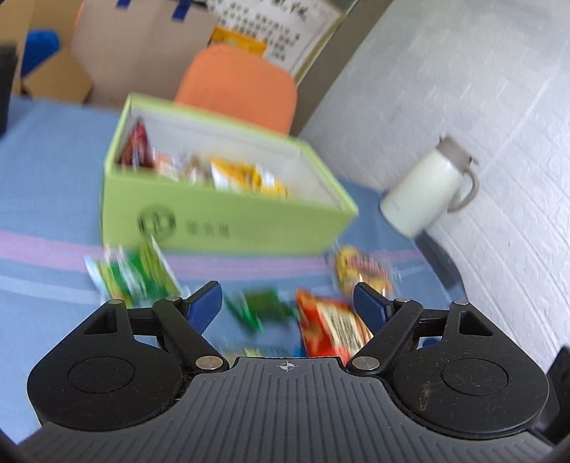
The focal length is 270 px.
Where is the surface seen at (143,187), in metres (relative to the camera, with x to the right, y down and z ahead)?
(-0.112, -0.028, 0.179)

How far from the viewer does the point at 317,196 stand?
0.38 metres

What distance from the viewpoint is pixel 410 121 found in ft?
2.42

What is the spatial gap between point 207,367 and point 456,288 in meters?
0.66

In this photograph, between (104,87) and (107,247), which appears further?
(104,87)

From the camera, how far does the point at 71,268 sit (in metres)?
0.17

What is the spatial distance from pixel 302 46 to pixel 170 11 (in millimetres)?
582

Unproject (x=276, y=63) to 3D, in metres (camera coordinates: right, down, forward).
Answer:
(-0.060, -0.657, 0.945)

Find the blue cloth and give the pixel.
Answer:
(46, 185)

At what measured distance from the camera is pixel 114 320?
7.5 cm

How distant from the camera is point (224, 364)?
0.201ft

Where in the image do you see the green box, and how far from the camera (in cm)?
[228,217], 24.1 cm

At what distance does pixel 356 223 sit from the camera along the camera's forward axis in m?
0.52

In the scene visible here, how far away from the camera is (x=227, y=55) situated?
594 millimetres

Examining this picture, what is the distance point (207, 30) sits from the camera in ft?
1.95

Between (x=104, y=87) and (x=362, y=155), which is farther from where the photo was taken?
(x=362, y=155)

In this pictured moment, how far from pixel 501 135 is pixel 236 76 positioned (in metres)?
0.72

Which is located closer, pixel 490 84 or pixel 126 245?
pixel 126 245

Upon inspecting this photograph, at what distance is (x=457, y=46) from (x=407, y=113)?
1.023ft
